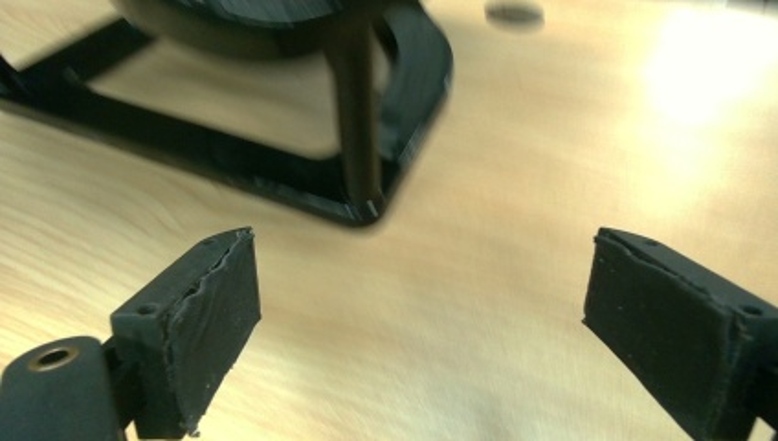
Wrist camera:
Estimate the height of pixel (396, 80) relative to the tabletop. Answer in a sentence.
Its height is 0.016 m.
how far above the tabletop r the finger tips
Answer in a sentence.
I'd estimate 0.059 m.
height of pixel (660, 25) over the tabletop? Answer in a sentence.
Its height is 0.000 m.
